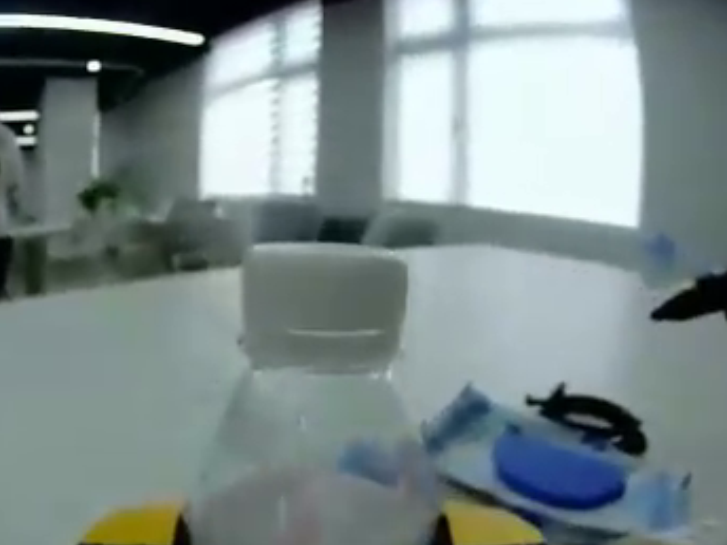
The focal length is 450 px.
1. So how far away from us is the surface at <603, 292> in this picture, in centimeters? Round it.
110 centimeters
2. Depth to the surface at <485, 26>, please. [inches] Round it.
95 inches
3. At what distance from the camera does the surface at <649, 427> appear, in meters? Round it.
0.36 meters
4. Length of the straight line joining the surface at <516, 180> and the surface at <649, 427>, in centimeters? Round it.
228 centimeters
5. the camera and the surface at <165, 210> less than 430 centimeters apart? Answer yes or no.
yes
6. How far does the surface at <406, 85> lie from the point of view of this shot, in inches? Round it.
112 inches
